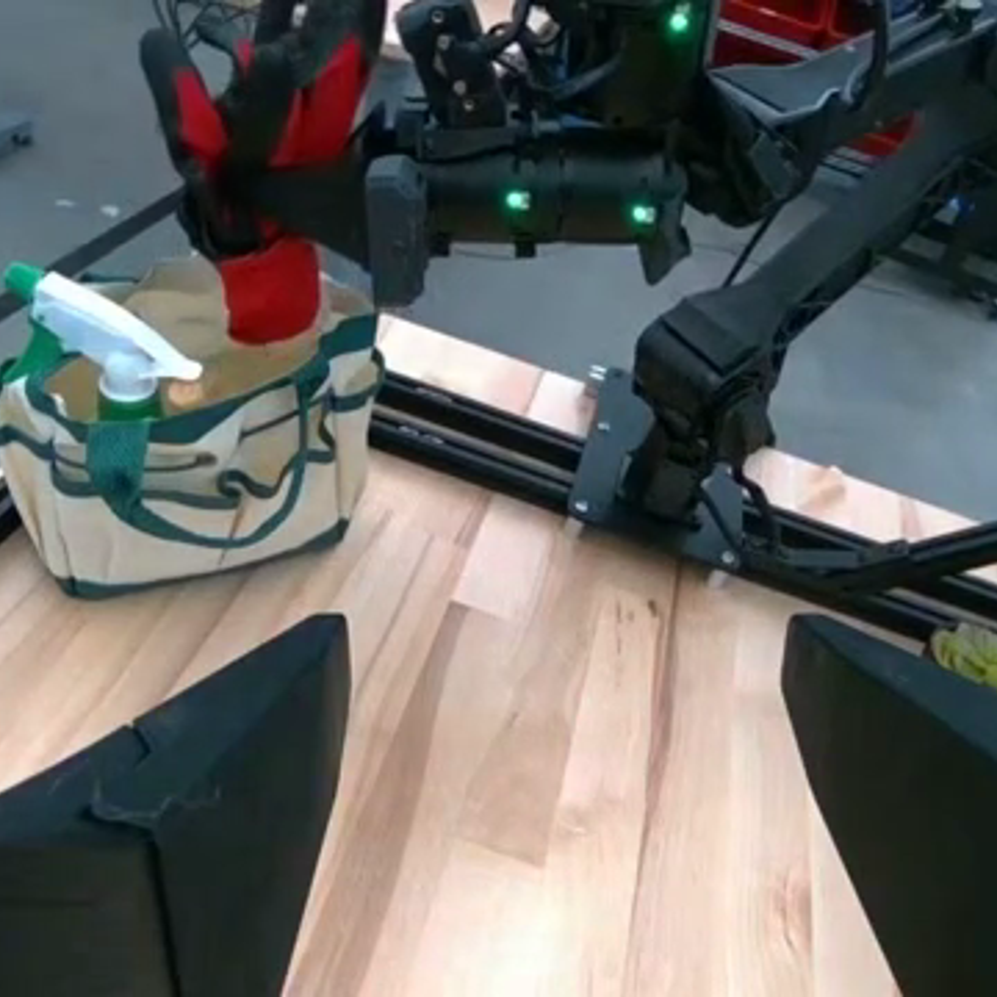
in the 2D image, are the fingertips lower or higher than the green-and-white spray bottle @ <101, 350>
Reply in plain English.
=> In the 2D image, the fingertips appear lower than the green-and-white spray bottle @ <101, 350>.
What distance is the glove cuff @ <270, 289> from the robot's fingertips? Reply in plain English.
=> Estimated at 0.386m.
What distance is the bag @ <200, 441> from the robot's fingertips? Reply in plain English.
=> Estimated at 0.358m.
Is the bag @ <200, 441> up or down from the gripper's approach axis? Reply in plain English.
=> It's down in the gripper's frame.
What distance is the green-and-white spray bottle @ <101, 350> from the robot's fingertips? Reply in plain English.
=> Estimated at 0.382m.
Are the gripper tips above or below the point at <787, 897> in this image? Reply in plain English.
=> In the image, the gripper tips are above the point at <787, 897>.
